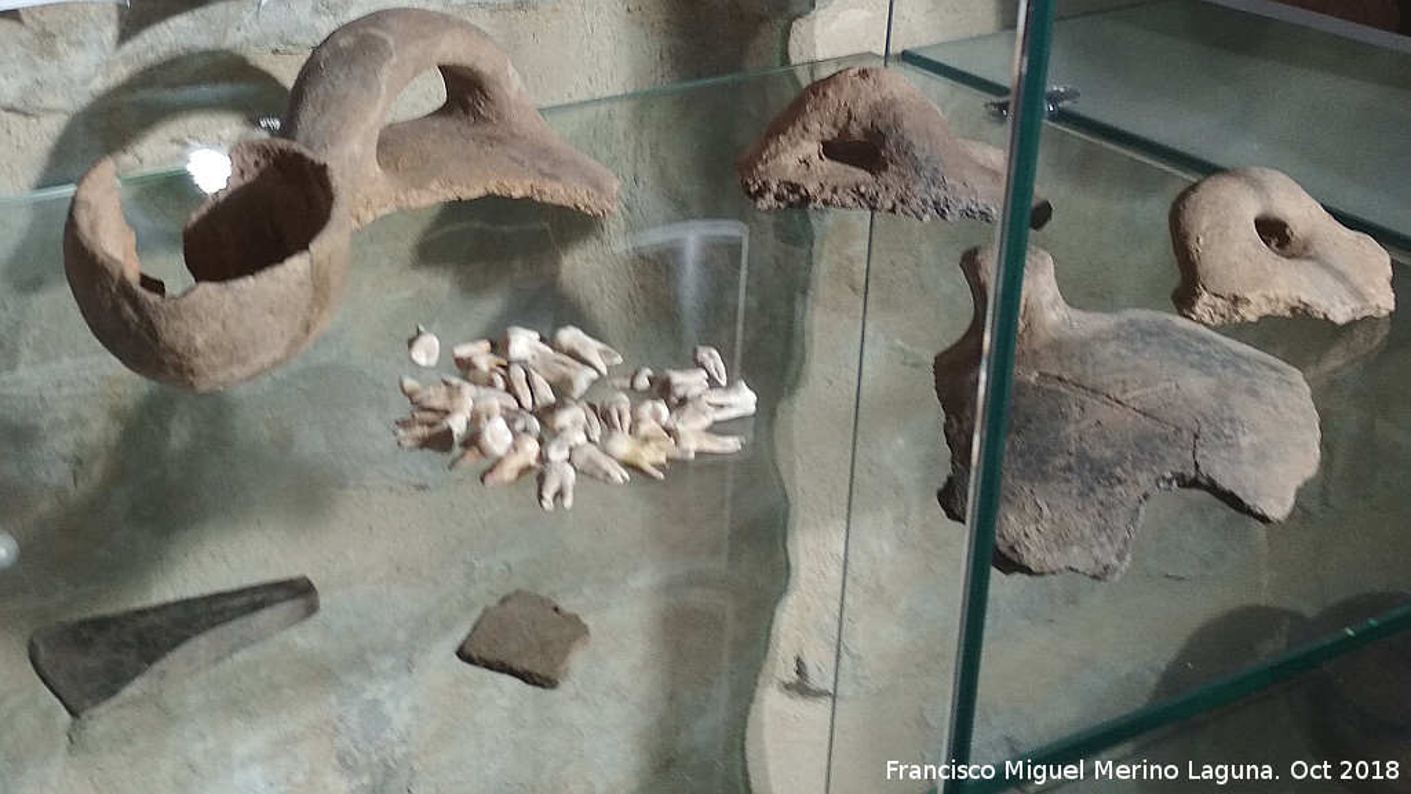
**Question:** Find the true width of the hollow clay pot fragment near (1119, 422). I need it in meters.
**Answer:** About 0.119 m.

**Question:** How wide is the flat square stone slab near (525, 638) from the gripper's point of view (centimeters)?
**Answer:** Roughly 3.7 cm.

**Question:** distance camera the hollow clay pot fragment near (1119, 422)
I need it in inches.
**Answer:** That's 23.6 in.

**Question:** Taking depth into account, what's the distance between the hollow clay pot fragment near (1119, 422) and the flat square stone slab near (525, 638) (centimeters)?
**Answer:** I'd say 19.9 cm.

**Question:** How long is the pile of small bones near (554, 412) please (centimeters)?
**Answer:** Best guess, 11.9 cm.

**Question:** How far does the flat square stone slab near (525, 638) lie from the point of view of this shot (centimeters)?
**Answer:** I'd estimate 58.0 cm.

